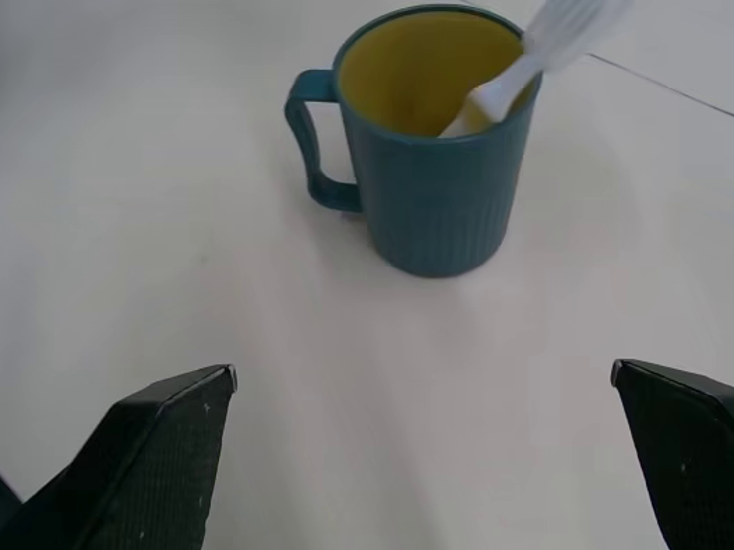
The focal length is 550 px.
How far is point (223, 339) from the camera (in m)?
0.256
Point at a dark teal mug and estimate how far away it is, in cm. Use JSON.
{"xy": [434, 197], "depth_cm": 21.5}
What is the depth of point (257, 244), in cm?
28.0
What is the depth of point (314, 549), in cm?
20.8
